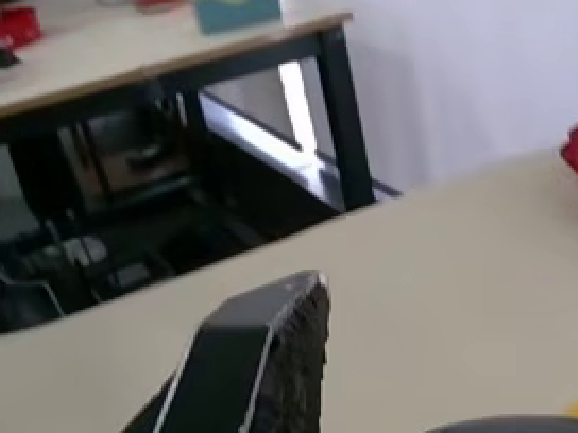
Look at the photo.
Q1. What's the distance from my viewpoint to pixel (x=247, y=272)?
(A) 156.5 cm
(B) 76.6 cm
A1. B

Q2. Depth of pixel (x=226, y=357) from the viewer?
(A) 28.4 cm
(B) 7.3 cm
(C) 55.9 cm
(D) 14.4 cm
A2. B

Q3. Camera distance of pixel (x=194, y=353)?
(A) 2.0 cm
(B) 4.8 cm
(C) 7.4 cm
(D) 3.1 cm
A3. C

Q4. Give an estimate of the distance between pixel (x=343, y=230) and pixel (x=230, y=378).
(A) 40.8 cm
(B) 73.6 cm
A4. B

